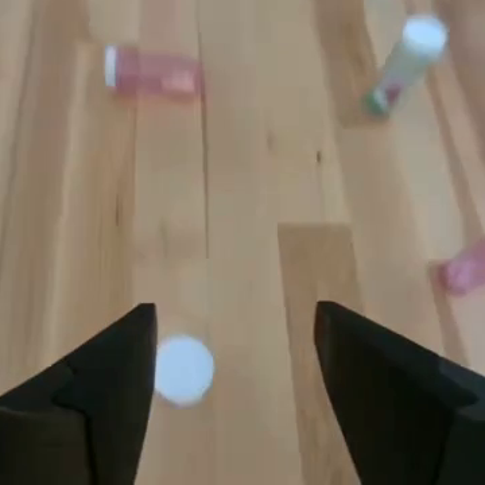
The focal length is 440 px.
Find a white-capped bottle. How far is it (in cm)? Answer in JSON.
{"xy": [185, 367], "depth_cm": 17.3}
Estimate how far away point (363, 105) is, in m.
0.31
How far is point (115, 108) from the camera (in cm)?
29.5
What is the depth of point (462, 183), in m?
0.29
